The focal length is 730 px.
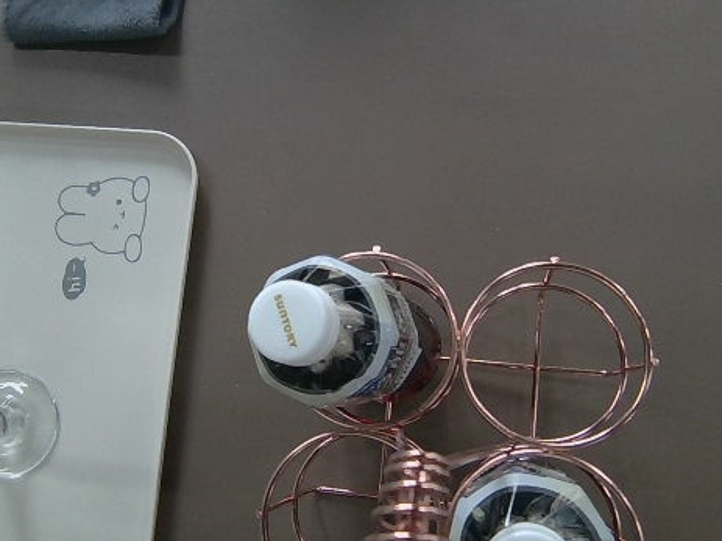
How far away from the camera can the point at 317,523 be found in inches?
17.71

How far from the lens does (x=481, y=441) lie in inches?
17.79

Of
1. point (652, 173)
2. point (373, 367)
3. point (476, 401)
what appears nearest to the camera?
point (373, 367)

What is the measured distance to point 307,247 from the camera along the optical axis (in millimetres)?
480

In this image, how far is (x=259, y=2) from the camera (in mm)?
511

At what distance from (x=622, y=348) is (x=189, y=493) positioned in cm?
28.7

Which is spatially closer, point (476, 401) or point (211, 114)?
point (476, 401)

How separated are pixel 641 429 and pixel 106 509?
339mm

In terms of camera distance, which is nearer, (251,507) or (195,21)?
(251,507)

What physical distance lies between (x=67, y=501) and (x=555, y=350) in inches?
12.84

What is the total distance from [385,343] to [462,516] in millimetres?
76

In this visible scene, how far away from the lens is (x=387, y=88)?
19.48 inches

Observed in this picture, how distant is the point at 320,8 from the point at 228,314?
22.2 centimetres

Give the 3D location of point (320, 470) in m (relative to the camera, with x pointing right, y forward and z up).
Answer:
(-0.026, 0.455, -0.126)

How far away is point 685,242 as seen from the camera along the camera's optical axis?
18.32 inches

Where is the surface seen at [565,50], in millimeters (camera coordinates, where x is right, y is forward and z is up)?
(136, 492, 147)

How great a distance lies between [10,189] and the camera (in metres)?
0.497

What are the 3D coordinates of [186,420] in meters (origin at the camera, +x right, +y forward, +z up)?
(-0.113, 0.465, -0.097)

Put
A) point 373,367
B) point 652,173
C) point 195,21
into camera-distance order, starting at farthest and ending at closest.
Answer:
1. point 195,21
2. point 652,173
3. point 373,367

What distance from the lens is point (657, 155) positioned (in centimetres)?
47.6

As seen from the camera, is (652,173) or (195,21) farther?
(195,21)

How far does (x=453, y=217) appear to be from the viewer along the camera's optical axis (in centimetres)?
47.7

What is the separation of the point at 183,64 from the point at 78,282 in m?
0.168
